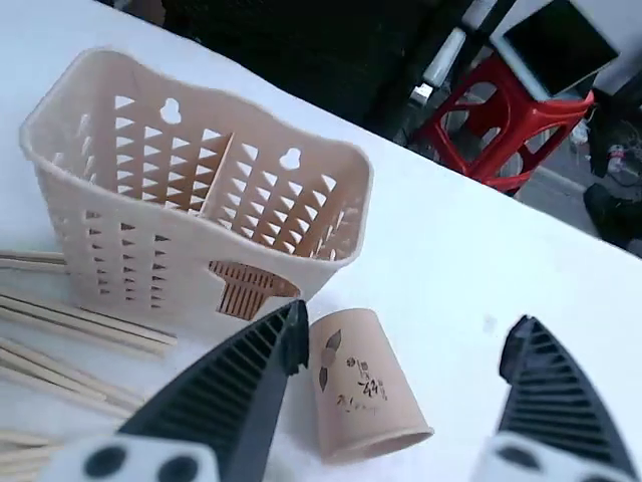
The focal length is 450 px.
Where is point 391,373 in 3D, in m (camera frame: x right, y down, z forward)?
(0.039, 0.082, 0.283)

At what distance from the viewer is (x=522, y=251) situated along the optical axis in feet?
1.528

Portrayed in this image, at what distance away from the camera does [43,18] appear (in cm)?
42.2

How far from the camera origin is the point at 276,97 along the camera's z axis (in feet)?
1.527

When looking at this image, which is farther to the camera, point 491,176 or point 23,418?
point 491,176

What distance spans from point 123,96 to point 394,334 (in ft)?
0.853

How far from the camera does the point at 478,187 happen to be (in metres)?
0.493

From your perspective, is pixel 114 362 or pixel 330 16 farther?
pixel 330 16

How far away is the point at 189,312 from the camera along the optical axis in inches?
11.84

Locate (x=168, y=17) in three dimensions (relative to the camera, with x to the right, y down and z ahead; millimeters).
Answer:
(-267, -369, 749)

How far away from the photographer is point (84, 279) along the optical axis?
276 millimetres

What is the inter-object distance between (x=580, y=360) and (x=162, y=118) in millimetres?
407

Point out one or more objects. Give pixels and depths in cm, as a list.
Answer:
- basket (192,192): 32.2 cm

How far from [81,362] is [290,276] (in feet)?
0.530

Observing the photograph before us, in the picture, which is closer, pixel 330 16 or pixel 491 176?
pixel 330 16

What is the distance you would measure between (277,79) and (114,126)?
521mm

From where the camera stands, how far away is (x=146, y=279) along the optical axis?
0.264 m

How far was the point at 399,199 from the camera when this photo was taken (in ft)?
1.470
